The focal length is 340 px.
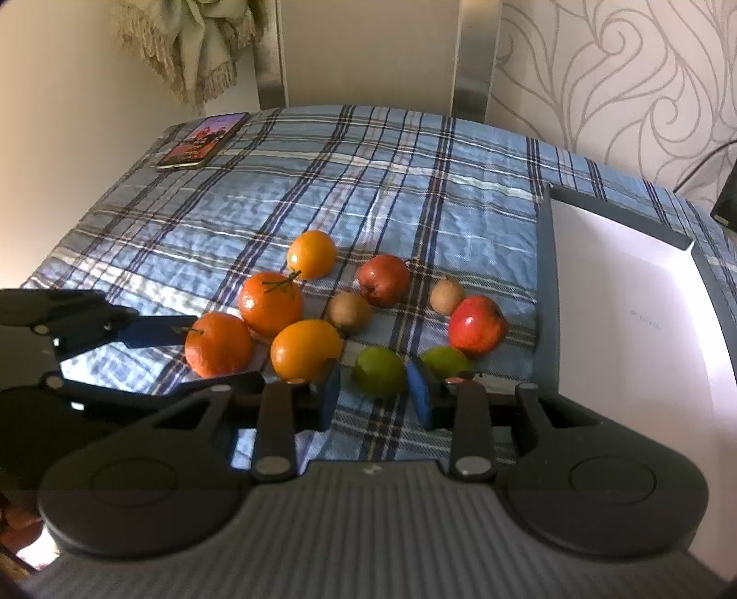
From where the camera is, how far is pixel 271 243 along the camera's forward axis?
0.26m

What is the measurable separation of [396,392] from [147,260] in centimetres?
23.0

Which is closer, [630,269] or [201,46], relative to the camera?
[630,269]

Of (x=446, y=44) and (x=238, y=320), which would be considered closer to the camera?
(x=238, y=320)

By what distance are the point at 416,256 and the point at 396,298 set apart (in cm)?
5.1

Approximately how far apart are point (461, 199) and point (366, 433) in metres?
0.22

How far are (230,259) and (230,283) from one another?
0.03 m

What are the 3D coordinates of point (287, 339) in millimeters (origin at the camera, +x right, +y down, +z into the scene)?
(-44, 28, 168)

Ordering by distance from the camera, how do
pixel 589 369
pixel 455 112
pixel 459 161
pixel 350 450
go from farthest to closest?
pixel 455 112 → pixel 459 161 → pixel 589 369 → pixel 350 450

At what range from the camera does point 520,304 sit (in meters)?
0.22

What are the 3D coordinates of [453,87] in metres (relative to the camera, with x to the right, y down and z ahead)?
(0.117, -0.286, 0.433)

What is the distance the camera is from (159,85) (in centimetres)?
42.1

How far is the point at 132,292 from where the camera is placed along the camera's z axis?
0.721 ft

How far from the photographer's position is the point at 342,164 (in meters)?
0.34

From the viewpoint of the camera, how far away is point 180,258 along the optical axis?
244 mm

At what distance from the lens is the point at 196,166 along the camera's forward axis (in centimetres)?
35.0

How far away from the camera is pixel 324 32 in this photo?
1.382 ft

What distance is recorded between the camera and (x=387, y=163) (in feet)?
1.13

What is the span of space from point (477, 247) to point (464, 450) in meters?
0.21

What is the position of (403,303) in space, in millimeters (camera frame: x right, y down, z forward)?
(19, 13, 216)

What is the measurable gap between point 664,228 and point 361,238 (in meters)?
0.28

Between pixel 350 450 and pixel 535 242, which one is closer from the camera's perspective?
pixel 350 450

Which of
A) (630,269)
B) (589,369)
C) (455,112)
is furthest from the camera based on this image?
(455,112)
